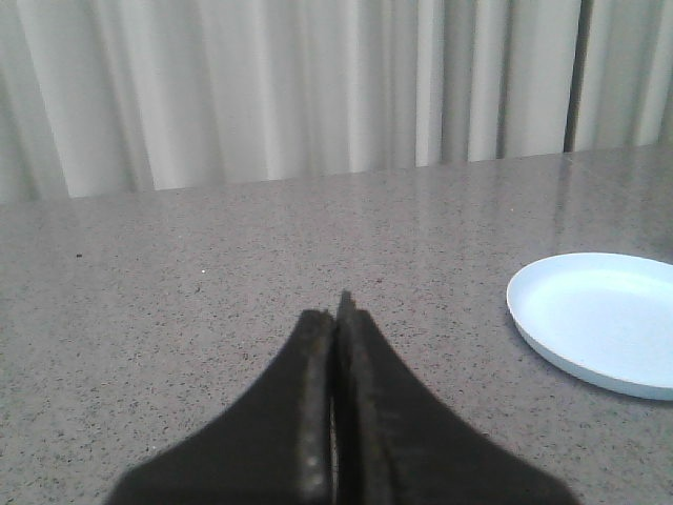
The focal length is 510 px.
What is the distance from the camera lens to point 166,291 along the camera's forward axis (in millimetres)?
521

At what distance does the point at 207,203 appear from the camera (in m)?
0.739

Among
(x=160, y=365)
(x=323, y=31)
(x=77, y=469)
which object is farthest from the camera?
(x=323, y=31)

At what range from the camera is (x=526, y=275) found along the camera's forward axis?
18.58 inches

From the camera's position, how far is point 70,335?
0.463 meters

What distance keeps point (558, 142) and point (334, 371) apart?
32.57 inches

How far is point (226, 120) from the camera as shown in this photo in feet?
2.591

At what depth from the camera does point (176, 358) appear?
42.4 centimetres

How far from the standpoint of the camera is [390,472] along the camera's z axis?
6.3 cm

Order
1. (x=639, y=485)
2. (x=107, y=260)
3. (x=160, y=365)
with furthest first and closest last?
(x=107, y=260), (x=160, y=365), (x=639, y=485)

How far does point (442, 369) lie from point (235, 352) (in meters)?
0.167

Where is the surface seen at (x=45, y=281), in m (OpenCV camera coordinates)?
(-0.313, 0.056, 0.559)

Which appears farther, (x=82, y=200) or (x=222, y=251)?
(x=82, y=200)

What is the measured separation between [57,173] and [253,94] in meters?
0.326

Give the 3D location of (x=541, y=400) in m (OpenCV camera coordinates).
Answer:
(0.140, 0.118, 0.358)

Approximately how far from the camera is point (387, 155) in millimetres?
837

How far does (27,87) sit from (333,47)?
17.39 inches

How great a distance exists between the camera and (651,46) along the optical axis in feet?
2.600

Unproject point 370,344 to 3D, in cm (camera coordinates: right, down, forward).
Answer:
(0.7, 2.3, 10.1)

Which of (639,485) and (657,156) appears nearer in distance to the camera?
(639,485)

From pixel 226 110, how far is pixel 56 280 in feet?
1.150

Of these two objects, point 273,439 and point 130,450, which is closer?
point 273,439

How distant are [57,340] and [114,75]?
0.442 meters
